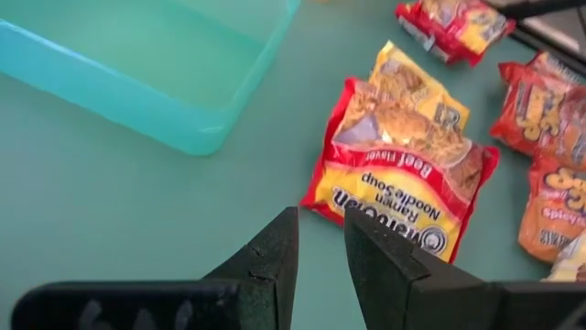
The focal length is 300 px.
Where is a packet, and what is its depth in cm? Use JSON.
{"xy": [401, 170], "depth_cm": 22.4}
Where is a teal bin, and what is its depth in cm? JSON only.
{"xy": [159, 62], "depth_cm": 26.5}
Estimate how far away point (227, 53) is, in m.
0.295
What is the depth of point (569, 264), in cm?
24.5
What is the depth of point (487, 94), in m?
0.400
